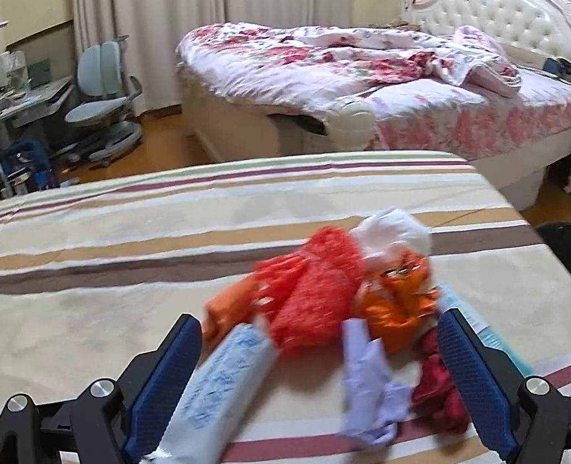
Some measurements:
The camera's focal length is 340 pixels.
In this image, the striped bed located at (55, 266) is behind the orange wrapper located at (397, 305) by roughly 0.087 m.
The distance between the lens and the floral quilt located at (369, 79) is 0.686 m.
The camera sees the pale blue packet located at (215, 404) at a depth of 0.147 m.
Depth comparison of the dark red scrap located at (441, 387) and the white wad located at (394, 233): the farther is the white wad.
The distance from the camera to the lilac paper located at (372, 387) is 0.143 m.
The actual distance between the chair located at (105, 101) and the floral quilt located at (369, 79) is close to 2.040 m.
